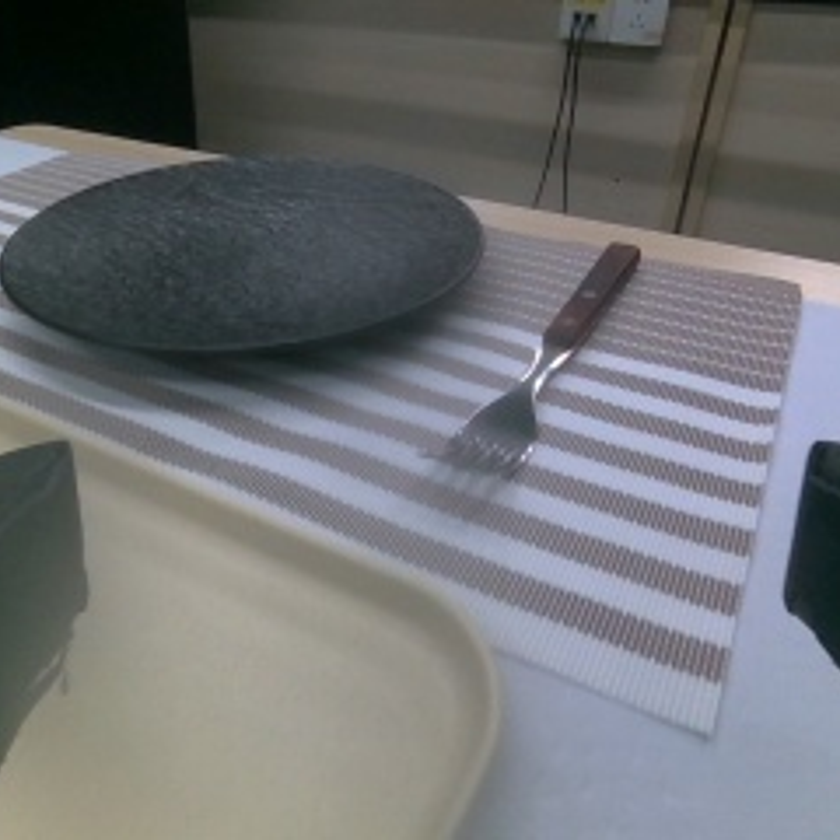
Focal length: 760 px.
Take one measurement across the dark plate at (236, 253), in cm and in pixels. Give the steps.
Real size ~ 20.0 cm
Edge pixels: (0, 269), (482, 237)
Size in the image = sqrt((482 - 0)**2 + (269 - 237)**2) = 483 px
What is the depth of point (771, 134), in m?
1.233
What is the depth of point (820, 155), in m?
1.214
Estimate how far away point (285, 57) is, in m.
1.460
